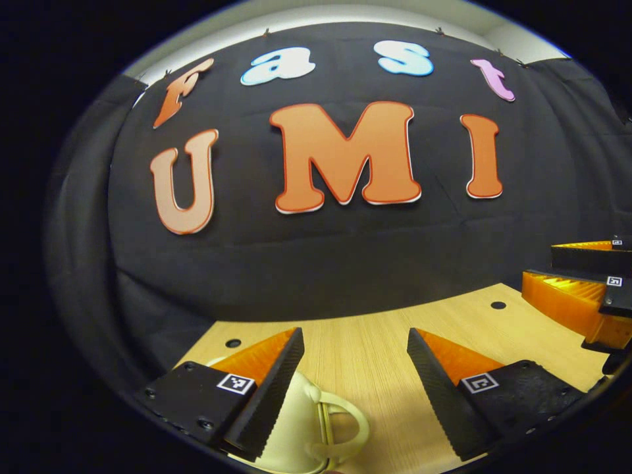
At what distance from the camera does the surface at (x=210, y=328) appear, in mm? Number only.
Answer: 671
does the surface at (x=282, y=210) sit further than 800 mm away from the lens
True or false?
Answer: false
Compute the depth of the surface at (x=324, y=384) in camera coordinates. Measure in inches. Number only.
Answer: 13.9
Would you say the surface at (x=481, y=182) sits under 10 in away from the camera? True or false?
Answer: false
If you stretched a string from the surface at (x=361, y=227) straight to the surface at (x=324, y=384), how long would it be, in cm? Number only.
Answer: 46.7
